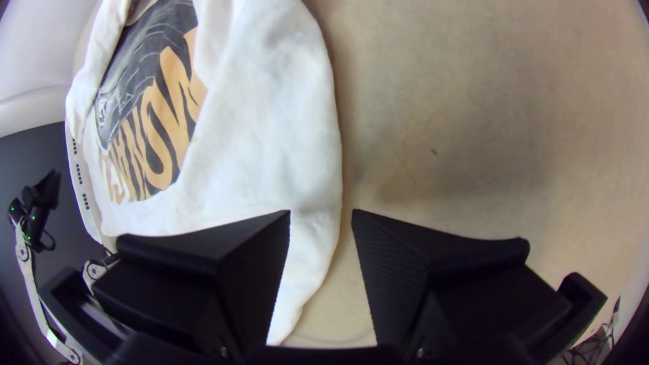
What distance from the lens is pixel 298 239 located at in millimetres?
125

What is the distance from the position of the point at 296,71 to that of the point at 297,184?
0.057 m

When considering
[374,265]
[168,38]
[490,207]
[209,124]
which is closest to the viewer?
[374,265]

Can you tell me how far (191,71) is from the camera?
0.148m

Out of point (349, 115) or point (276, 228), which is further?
point (349, 115)

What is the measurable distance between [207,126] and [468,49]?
152 millimetres

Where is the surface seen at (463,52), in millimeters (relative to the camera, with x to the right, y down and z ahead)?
(67, -50, 91)

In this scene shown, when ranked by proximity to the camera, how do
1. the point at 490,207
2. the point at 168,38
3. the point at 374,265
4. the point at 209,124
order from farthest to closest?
the point at 168,38 → the point at 209,124 → the point at 490,207 → the point at 374,265

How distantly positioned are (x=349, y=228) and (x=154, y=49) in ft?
0.759

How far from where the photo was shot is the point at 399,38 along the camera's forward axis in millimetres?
100

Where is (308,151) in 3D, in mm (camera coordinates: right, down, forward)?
(-8, -2, 112)

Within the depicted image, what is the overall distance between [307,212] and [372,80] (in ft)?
0.248

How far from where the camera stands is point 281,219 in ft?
0.286

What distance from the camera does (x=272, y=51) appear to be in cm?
10.9

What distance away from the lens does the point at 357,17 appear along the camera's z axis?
104mm

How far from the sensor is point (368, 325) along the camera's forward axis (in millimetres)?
144

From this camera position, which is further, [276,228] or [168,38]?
[168,38]

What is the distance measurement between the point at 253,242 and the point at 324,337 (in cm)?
17.6

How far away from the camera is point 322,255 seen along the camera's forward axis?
12.8cm

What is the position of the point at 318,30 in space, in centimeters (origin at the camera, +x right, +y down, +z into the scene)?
(-0.3, -6.4, 10.8)

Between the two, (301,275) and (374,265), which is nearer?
(374,265)

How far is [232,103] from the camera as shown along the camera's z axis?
122mm

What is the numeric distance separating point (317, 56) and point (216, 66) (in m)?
0.071
